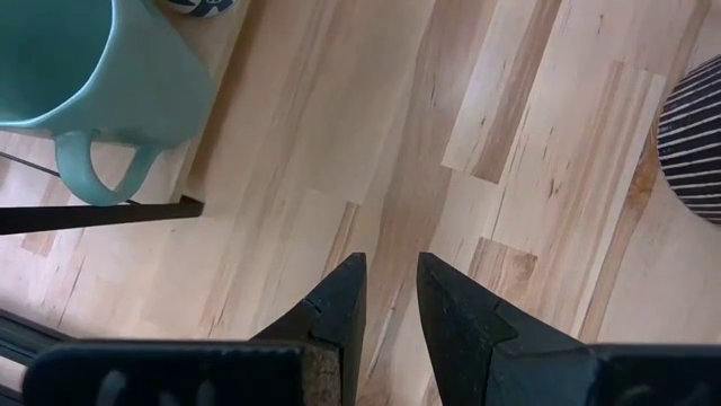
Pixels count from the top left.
Distance from the claw tips to the teal mug is estimated at 5.4 inches.
